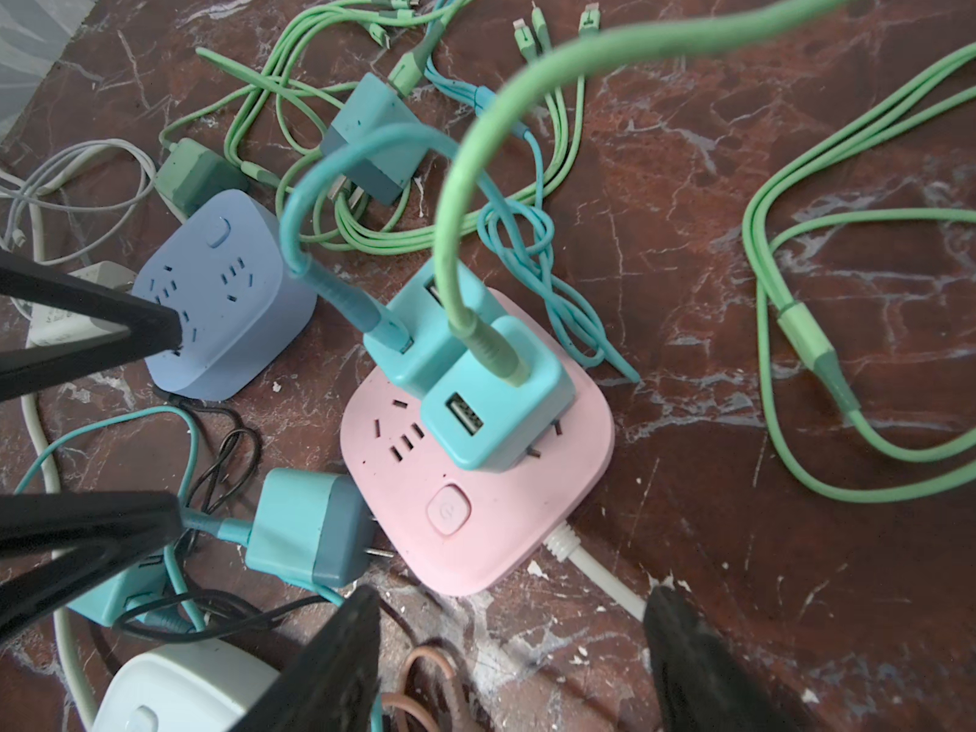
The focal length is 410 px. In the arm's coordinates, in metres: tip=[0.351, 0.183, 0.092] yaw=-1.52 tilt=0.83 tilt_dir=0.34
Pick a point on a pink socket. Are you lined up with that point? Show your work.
Pink socket: at (507, 538)
Where the gripper would land if lowered vertically: (563, 561)
Gap right in the image ≈ -0.015 m
Gap up in the image ≈ 0.010 m
Image right, in the arm's axes = (cos(yaw), sin(yaw)) = (cos(-1.52), sin(-1.52)) = (0.051, -0.999)
Image up, in the arm's axes = (-sin(yaw), cos(yaw)) = (0.999, 0.051)
Move = gap right × image right + gap up × image up = -0.015 × (0.051, -0.999) + 0.010 × (0.999, 0.051) = (0.009, 0.015) m
Goal = tip + move = (0.351, 0.183) + (0.009, 0.015) = (0.360, 0.198) m
Length of the move = √(0.009² + 0.015²) = 0.017 m
Lined up (within 0.02 m)? 0.017 < 0.02, so yes
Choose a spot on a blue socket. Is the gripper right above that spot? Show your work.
Blue socket: at (222, 298)
Where the gripper would land if lowered vertically: (563, 561)
Gap right in the image ≈ -0.173 m
Gap up in the image ≈ 0.122 m
Image right, in the arm's axes = (cos(yaw), sin(yaw)) = (cos(-1.52), sin(-1.52)) = (0.051, -0.999)
Image up, in the arm's axes = (-sin(yaw), cos(yaw)) = (0.999, 0.051)
Move = gap right × image right + gap up × image up = -0.173 × (0.051, -0.999) + 0.122 × (0.999, 0.051) = (0.113, 0.179) m
Goal = tip + move = (0.351, 0.183) + (0.113, 0.179) = (0.464, 0.362) m
Length of the move = √(0.113² + 0.179²) = 0.212 m
Lined up (within 0.02 m)? 0.212 ≥ 0.02, so no
